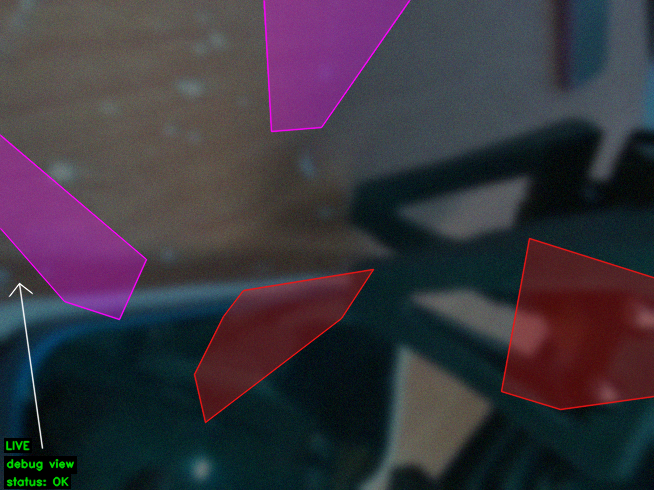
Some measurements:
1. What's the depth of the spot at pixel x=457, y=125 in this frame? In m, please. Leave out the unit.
0.260
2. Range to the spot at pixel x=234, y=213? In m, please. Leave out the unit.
0.157
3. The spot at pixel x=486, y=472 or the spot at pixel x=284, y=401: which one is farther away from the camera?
spot at pixel x=486, y=472
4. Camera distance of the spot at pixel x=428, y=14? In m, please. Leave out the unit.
0.233
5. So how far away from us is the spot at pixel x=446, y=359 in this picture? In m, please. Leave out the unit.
0.148
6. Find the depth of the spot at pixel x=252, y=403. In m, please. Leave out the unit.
0.147
